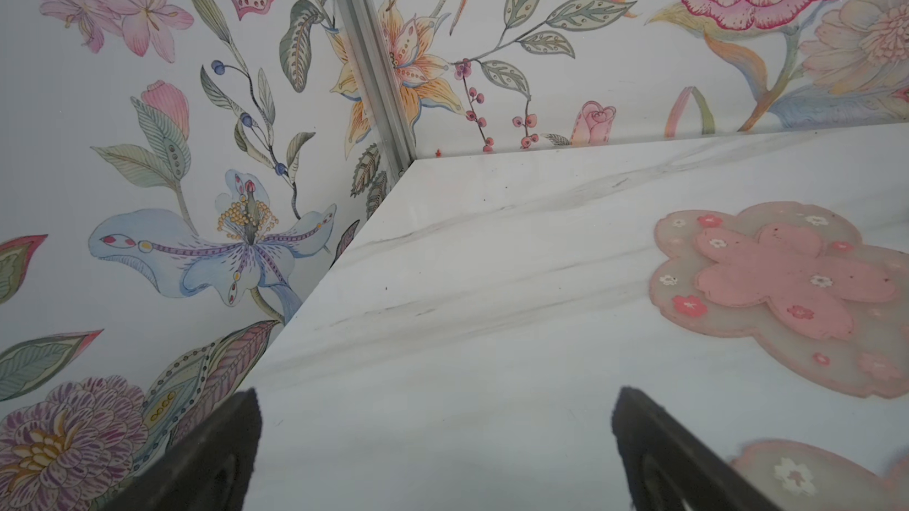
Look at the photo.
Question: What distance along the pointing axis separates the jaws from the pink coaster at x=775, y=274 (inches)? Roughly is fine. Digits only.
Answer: 5

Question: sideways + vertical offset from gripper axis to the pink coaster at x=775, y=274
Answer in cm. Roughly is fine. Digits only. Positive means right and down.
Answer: 22, 6

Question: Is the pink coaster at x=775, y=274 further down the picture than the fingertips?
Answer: no

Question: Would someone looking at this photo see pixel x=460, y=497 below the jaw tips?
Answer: yes

